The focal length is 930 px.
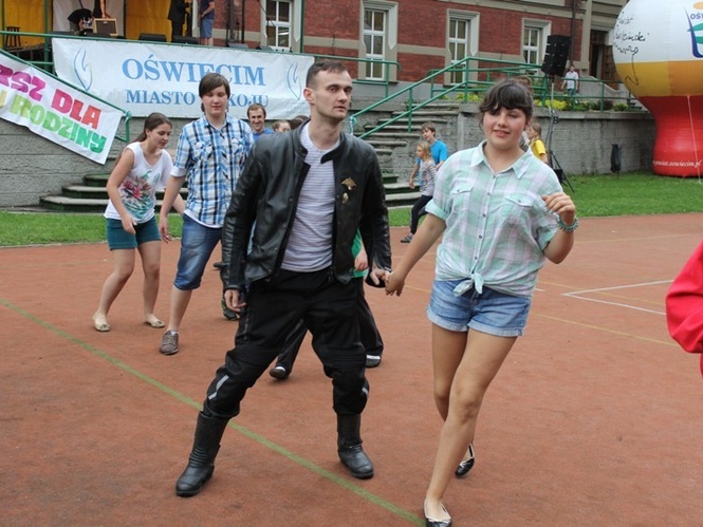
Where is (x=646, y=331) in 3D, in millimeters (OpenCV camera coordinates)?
(2594, 595, 8210)

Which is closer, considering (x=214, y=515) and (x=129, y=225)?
(x=214, y=515)

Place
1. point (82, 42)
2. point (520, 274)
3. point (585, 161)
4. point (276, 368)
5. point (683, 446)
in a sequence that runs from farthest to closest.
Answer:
point (585, 161) > point (82, 42) > point (276, 368) > point (683, 446) > point (520, 274)

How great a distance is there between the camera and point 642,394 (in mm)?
6251

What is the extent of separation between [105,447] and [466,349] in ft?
6.96

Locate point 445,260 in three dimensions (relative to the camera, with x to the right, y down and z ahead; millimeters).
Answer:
(430, -14, 4257)

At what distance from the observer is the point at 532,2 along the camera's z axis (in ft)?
112

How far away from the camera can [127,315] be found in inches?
330

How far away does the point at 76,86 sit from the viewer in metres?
17.2

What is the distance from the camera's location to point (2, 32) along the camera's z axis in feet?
54.9

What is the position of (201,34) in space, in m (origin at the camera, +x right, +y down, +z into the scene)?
(-3.62, -5.54, 22.37)

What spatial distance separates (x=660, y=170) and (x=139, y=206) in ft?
78.6

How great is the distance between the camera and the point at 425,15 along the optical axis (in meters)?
30.7

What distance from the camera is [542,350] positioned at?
7405mm

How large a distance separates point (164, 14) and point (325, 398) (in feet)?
62.2

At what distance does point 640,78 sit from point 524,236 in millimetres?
24894

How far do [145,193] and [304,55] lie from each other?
13.6 m

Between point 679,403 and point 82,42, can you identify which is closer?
point 679,403

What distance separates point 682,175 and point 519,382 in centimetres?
2346

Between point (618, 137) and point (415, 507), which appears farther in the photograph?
point (618, 137)

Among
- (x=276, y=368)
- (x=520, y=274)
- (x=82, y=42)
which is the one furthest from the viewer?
(x=82, y=42)

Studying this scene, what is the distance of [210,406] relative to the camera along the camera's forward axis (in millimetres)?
4448

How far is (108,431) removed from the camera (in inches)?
206
